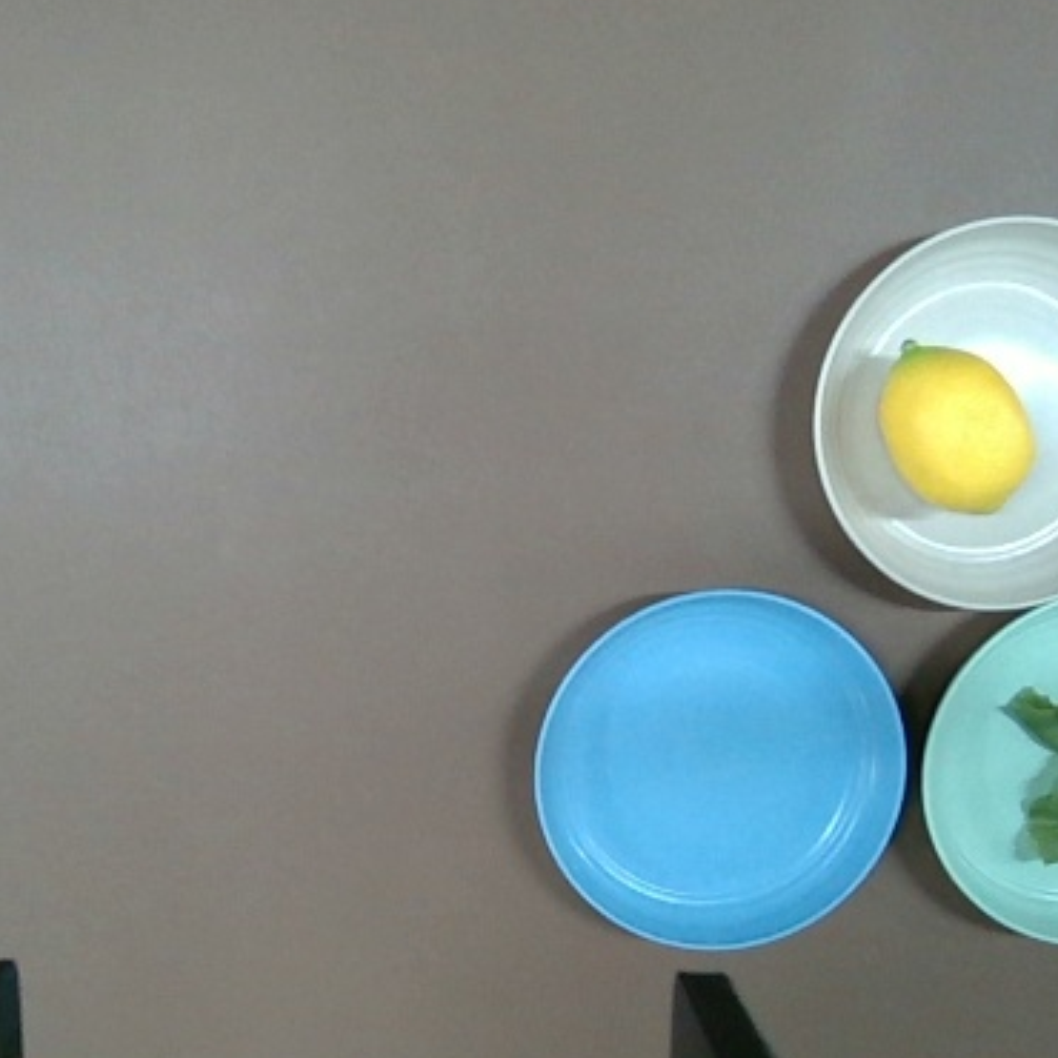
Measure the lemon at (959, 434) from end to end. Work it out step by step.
True size ≈ 8.3 cm
Endpoints: (892, 367), (1015, 491)
Size in pixels = √((1015 − 892)² + (491 − 367)²) = 175 px
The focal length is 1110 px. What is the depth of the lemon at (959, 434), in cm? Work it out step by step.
Depth = focal length × true size / size in pixels = 1110 × 8.3 / 175 = 52.6 cm
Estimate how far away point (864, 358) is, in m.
0.57
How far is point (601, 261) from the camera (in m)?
0.57
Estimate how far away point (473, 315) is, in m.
0.58
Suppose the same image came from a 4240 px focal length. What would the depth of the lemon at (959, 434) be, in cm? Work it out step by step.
Depth = focal length × true size / size in pixels = 4240 × 8.3 / 175 = 201.1 cm
